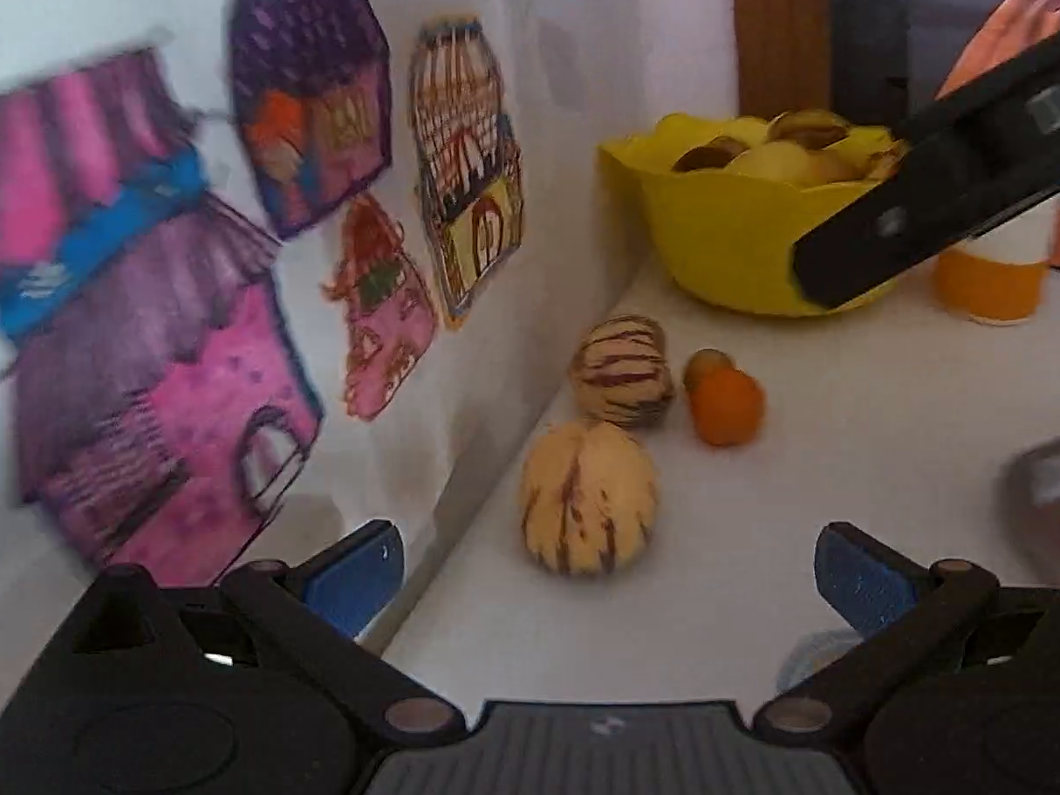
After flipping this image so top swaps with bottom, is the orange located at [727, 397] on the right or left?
right
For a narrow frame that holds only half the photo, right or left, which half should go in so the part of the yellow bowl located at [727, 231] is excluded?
left
